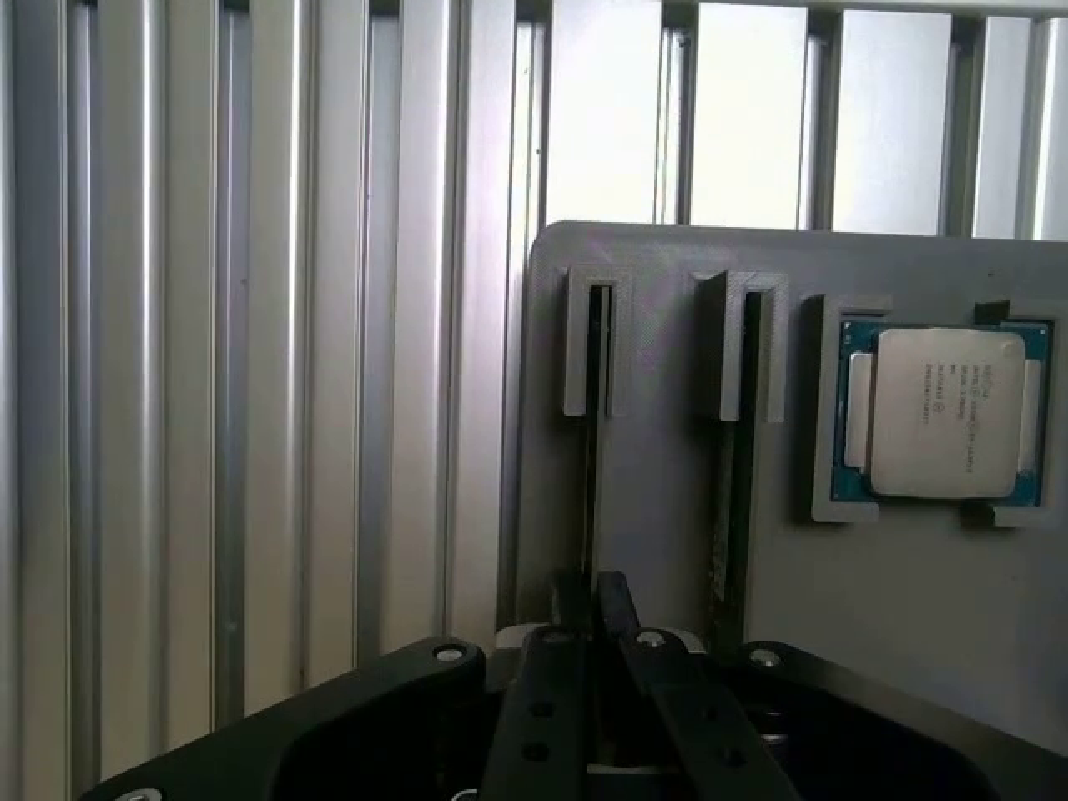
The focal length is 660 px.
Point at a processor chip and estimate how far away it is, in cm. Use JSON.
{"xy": [947, 404], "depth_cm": 16.1}
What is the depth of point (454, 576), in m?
0.182
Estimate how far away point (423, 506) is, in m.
0.182
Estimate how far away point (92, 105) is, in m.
0.178
